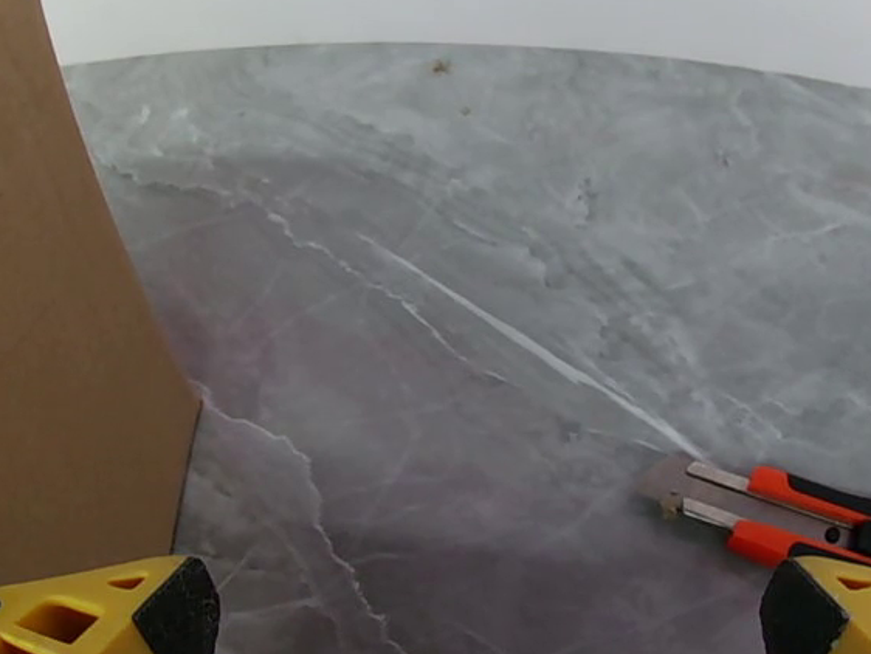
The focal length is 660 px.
Is the red utility knife near x=778, y=515 within 0.2 m of the gripper fingertips along a straight line? Return JSON.

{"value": true}

As pictured, are the gripper fingers to the left or the right of the box near x=20, y=406? Return JSON.

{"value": "right"}

In this wrist-camera image, is the box near x=20, y=406 farther from the camera than the red utility knife near x=778, y=515 or closer to it? Return JSON.

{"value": "closer"}

which way does the box near x=20, y=406 move in the image to get to the red utility knife near x=778, y=515, up or down? Return JSON.

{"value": "down"}

